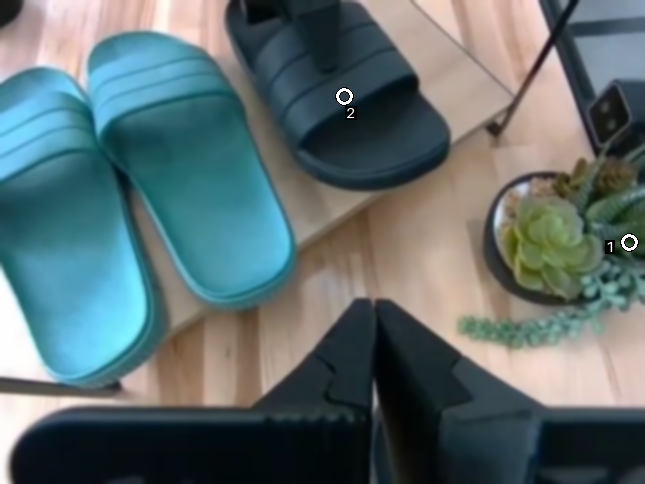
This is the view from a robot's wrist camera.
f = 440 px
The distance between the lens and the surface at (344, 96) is twenty-six centimetres.
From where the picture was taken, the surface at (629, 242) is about twenty-nine centimetres away.
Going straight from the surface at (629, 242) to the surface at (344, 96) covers twenty-two centimetres.
